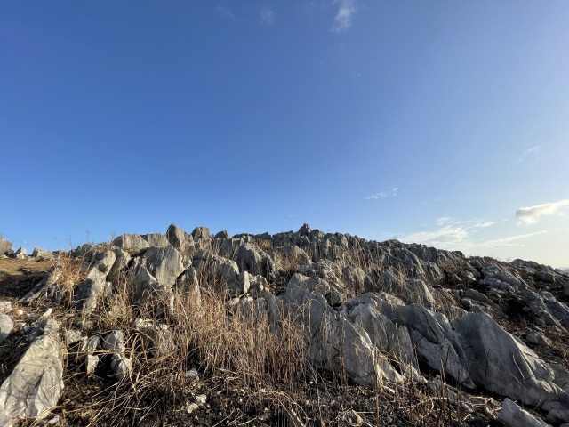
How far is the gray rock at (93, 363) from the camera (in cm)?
378.7
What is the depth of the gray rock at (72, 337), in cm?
409.4
